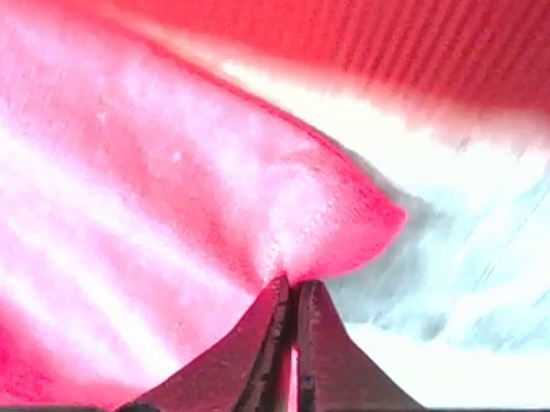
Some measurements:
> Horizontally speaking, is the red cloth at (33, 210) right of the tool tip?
No
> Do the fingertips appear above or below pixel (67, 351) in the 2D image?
In the 2D image, the fingertips are above pixel (67, 351).
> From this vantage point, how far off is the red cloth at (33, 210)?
It's 6 inches away.
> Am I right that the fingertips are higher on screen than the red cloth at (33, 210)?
No.
